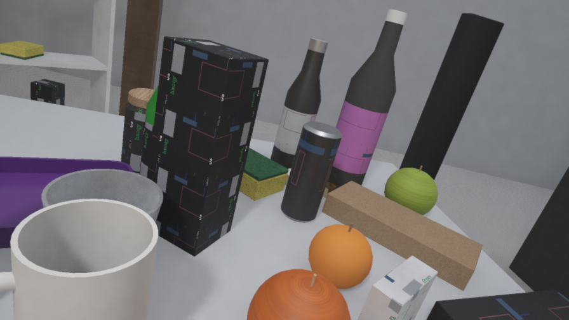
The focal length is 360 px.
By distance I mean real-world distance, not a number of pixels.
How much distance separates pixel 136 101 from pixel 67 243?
0.27 metres

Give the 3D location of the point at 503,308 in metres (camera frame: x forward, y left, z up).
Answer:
(0.371, -0.227, -0.154)

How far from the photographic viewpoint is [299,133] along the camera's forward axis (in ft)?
1.99

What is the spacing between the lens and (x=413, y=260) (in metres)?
0.35

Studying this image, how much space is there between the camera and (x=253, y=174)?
0.51m

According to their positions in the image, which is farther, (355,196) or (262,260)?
(355,196)

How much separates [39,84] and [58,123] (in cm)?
80.4

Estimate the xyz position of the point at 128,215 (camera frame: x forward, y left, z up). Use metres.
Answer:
(0.248, 0.108, -0.038)

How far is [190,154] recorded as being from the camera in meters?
0.35

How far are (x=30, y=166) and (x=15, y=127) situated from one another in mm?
157

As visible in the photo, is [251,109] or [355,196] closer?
[251,109]

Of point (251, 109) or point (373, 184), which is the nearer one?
point (251, 109)

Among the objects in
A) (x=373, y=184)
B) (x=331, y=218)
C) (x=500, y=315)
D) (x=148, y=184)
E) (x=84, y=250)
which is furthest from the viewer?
(x=373, y=184)

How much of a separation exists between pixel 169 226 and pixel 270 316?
0.18 metres

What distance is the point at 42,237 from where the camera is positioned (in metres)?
0.23

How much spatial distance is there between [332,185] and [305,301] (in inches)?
14.26

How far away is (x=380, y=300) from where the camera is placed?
29.9cm

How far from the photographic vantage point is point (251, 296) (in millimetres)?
349

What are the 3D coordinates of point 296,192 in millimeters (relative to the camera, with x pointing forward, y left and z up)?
(480, -17, -43)

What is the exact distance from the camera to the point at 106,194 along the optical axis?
337 mm

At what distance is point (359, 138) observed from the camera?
0.59m

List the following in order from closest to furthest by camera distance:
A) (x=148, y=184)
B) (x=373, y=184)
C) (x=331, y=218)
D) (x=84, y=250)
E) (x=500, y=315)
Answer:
(x=84, y=250)
(x=148, y=184)
(x=500, y=315)
(x=331, y=218)
(x=373, y=184)

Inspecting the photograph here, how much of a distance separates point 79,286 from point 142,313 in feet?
0.19
